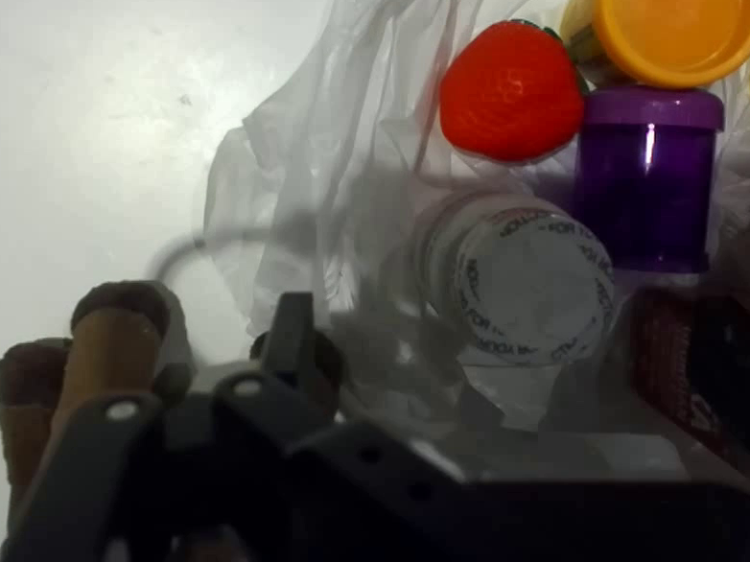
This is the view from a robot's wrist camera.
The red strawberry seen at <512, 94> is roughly 5 cm across.
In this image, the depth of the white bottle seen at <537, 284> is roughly 18 cm.
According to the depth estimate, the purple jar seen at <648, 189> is 22 cm from the camera.
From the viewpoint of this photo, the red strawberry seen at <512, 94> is 22 cm away.
